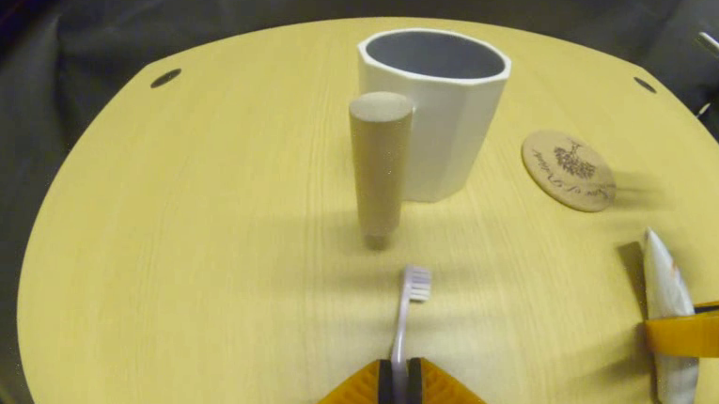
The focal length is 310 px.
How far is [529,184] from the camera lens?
200 mm

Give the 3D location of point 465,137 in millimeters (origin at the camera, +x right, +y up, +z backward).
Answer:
(56, 41, -150)

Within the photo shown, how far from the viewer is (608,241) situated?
6.49 inches

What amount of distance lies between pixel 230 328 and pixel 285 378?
47 millimetres

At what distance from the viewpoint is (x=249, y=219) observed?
196 millimetres

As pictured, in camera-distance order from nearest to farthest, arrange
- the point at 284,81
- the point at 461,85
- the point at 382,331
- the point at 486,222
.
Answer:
1. the point at 461,85
2. the point at 382,331
3. the point at 486,222
4. the point at 284,81

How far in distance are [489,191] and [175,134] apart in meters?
0.310

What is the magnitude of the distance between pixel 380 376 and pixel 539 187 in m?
0.187

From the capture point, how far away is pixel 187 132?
26.8 cm

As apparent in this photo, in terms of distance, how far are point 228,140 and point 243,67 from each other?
183 mm

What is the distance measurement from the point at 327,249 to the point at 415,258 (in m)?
0.054

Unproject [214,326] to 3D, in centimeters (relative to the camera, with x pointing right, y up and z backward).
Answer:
(-9.1, -8.2, -15.1)

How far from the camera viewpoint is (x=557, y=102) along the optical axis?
0.266 m

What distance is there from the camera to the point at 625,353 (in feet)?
0.365

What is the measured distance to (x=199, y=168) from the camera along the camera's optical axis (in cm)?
23.3

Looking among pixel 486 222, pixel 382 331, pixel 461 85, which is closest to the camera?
pixel 461 85

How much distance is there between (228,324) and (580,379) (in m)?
0.219

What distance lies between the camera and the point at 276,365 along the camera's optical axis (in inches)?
5.34

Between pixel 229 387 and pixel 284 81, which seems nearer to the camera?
pixel 229 387

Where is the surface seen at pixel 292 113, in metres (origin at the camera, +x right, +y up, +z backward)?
(-0.064, 0.096, -0.267)

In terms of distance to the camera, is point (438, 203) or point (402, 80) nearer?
point (402, 80)

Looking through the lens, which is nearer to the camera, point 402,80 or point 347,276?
point 402,80

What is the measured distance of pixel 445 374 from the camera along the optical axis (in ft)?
0.360
